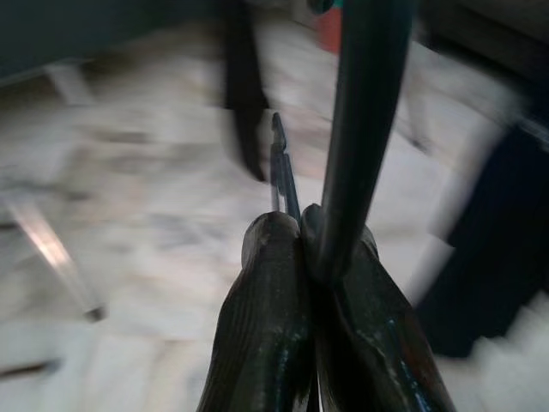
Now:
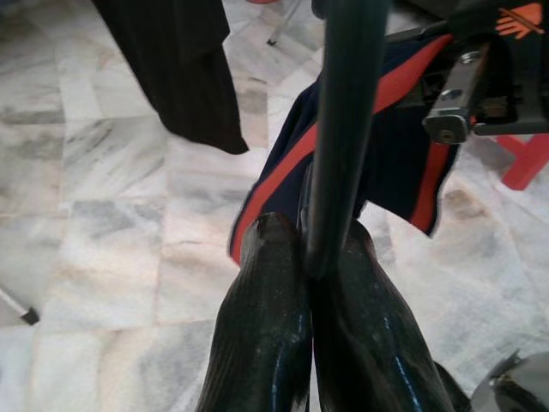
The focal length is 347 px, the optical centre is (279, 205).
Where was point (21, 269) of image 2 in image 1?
[94, 268]
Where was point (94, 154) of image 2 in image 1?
[171, 173]
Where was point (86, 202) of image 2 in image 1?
[159, 215]
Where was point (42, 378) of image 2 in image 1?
[98, 374]
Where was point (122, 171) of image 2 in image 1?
[194, 190]
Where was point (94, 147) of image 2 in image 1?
[172, 167]
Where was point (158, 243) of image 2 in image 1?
[220, 261]
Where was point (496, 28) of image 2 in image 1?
out of view
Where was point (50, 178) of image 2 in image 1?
[130, 190]
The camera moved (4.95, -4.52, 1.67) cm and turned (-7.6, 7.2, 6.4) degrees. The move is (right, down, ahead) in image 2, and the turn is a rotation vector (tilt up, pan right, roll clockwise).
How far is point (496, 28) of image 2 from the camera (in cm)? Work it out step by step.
Same point in image 1: out of view, so can't triangulate
Depth by eye ≈ 11.9 cm
